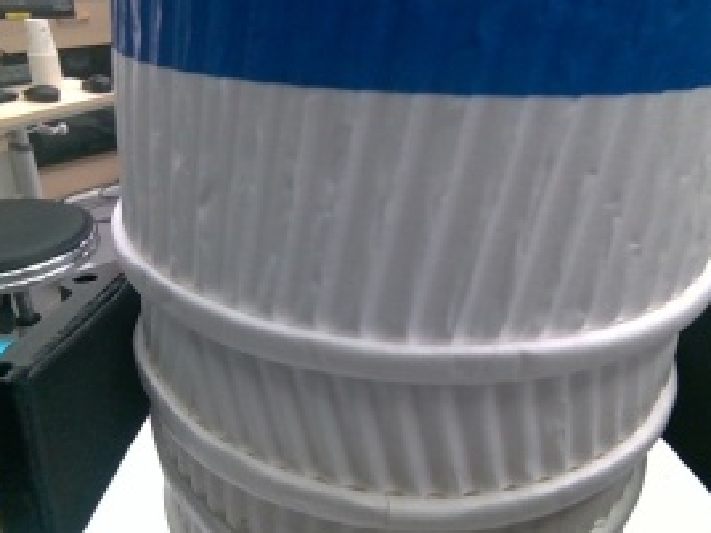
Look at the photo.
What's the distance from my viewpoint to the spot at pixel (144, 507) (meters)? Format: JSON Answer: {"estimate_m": 0.377}
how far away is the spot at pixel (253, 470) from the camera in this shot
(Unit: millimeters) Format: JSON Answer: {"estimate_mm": 55}
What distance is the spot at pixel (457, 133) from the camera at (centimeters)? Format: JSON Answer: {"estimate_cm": 4.3}
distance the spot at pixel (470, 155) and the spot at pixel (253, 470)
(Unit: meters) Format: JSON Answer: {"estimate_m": 0.036}
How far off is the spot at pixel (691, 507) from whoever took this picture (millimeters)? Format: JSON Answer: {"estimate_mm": 396}
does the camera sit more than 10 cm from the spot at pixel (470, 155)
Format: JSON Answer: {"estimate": false}
